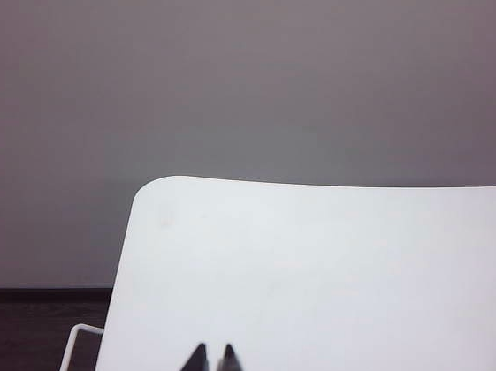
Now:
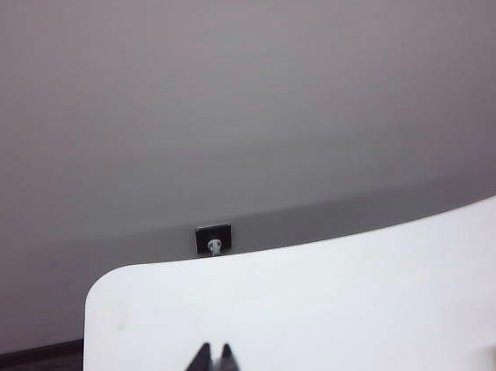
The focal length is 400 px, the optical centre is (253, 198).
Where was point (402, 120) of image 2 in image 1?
[492, 97]
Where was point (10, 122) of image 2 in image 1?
[87, 35]
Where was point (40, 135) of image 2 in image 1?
[113, 54]
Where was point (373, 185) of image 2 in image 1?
[446, 169]
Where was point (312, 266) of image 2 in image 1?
[378, 202]
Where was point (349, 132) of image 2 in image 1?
[429, 102]
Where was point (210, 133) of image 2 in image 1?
[280, 79]
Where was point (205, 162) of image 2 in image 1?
[269, 112]
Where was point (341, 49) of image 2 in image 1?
[437, 0]
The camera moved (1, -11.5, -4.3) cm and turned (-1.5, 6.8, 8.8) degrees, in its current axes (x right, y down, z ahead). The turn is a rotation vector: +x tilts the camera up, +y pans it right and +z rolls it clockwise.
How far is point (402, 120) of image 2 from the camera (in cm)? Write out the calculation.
In image 1: (492, 97)
Lens distortion: small
Corrected for the turn = (492, 97) rotated by (1.5, -6.8, -8.8) degrees = (416, 62)
Disparity in y = 62 − 120 = -58 px
Pixels from centre = 62 − 198 = -136 px
Depth = (focal length × move down − pixels from centre × move ahead) ÷ disparity = (400 × (-11.5) − (-136) × (-4.3)) ÷ (-58) = (-4600 − 584.8) ÷ (-58) = -5184.8 ÷ (-58) = 89.4 cm
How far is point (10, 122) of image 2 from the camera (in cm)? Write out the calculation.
In image 1: (87, 35)
Lens distortion: small
Corrected for the turn = (87, 35) rotated by (1.5, -6.8, -8.8) degrees = (0, 45)
Disparity in y = 45 − 122 = -77 px
Pixels from centre = 45 − 198 = -153 px
Depth = (focal length × move down − pixels from centre × move ahead) ÷ disparity = (400 × (-11.5) − (-153) × (-4.3)) ÷ (-77) = (-4600 − 657.9) ÷ (-77) = -5257.9 ÷ (-77) = 68.3 cm
